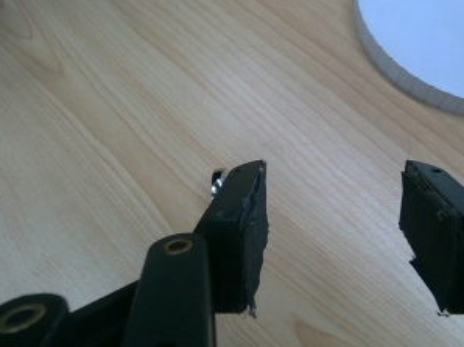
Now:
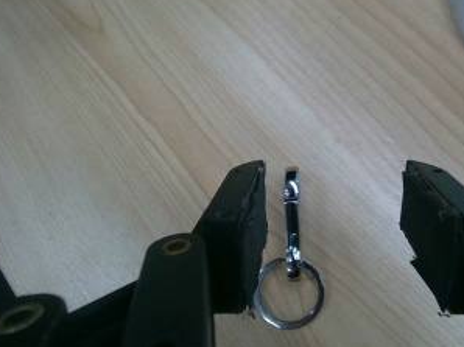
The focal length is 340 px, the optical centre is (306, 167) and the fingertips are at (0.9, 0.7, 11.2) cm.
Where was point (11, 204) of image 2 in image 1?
out of view
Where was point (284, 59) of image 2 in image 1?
[216, 83]
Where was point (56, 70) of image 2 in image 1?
[22, 108]
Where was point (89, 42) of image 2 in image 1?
[50, 82]
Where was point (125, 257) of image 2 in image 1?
[84, 259]
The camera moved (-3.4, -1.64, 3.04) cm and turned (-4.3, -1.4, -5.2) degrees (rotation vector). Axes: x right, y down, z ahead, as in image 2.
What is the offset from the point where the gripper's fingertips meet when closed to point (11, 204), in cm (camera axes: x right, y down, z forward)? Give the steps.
Match in image 1: out of view, so can't triangulate
Depth by eye ~ 15.8 cm
Right of the camera ~ -13.9 cm
Down from the camera ~ 1.7 cm
Offset = (right, down, depth) - fingertips = (-13.9, 1.7, 15.8) - (0.9, 0.7, 11.2) = (-14.8, 1.0, 4.6) cm
Would the fingertips close on that exact spot? no
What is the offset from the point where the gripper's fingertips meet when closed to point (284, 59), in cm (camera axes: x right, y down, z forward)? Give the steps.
Match in image 1: (216, 83)
Lens distortion: small
With the camera's turn undone = (216, 83) rotated by (4.3, 1.4, 5.2) degrees = (232, 48)
Parallax in x = 232 - 284 = -52 px
Pixels from centre = 232 - 306 = -74 px
Depth = (focal length * move right - pixels from centre * move ahead) / parallax = (340 * (-3.4) - (-74) * 3.04) / (-52) = (-1156 - (-224.96)) / (-52) = -931.04 / (-52) = 17.9 cm
Right of the camera = (x - centre x) * depth / focal length = (284 - 306) * 17.9 / 340 = -1.2 cm
Down from the camera = (y - centre y) * depth / focal length = (59 - 167) * 17.9 / 340 = -5.7 cm
Offset = (right, down, depth) - fingertips = (-1.2, -5.7, 17.9) - (0.9, 0.7, 11.2) = (-2.1, -6.4, 6.7) cm
Would the fingertips close on that exact spot? no
